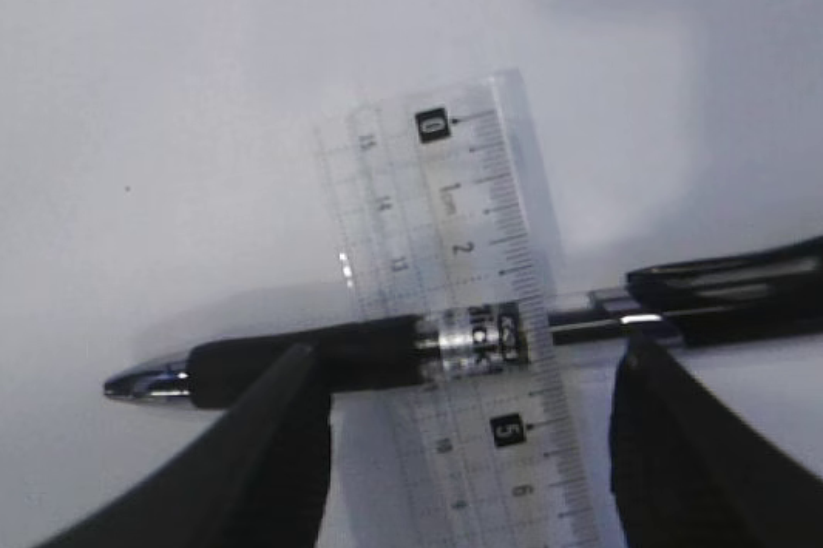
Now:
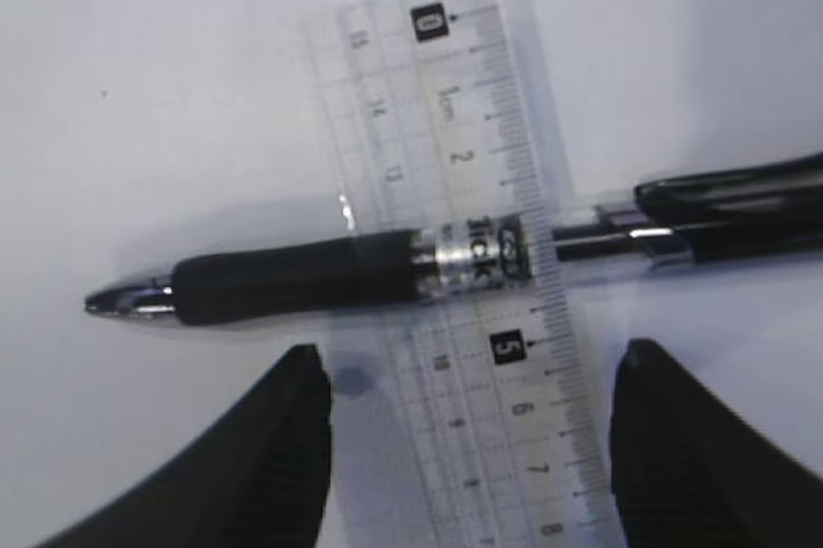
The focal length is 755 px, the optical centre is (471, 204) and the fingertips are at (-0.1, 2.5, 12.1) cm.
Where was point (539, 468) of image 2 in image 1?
out of view
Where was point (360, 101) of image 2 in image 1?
[368, 197]
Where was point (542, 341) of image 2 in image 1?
[541, 425]
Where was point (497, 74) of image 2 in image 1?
[496, 172]
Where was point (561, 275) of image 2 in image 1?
[558, 359]
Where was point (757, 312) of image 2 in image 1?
[747, 393]
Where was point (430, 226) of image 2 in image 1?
[432, 312]
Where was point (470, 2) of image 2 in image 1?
[469, 107]
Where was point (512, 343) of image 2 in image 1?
[511, 426]
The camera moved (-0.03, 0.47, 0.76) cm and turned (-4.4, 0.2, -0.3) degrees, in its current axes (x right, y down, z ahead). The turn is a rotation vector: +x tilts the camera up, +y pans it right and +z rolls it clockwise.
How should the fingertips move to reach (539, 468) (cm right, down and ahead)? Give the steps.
Match in image 1: out of view, so can't triangulate
Depth ≈ 11.8 cm
Right of the camera = (x - centre x) · depth / focal length = (539 - 471) · 11.8 / 755 = 1.1 cm
Down from the camera = (y - centre y) · depth / focal length = (468 - 204) · 11.8 / 755 = 4.1 cm
From the fingertips = (right, down, depth) - fingertips = (1.1, 4.1, 11.8) - (-0.1, 2.5, 12.1) = (1.2, 1.6, -0.3) cm
Between the fingers? maybe
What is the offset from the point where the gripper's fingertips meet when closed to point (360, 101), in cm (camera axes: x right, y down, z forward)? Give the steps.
Match in image 1: (368, 197)
Lens distortion: small
Corrected for the turn = (368, 197) rotated by (4.4, -0.2, 0.3) degrees = (365, 138)
Disparity in y = 138 - 101 = 37 px
Pixels from centre = 138 - 204 = -66 px
Depth = (focal length · move down - pixels from centre · move ahead) / disparity = (755 · 0.47 - (-66) · 0.76) / 37 = (354.85 - (-50.16)) / 37 = 405.01 / 37 = 10.9 cm
Right of the camera = (x - centre x) · depth / focal length = (360 - 471) · 10.9 / 755 = -1.6 cm
Down from the camera = (y - centre y) · depth / focal length = (101 - 204) · 10.9 / 755 = -1.5 cm
From the fingertips = (right, down, depth) - fingertips = (-1.6, -1.5, 10.9) - (-0.1, 2.5, 12.1) = (-1.5, -4.0, -1.2) cm
Between the fingers? no
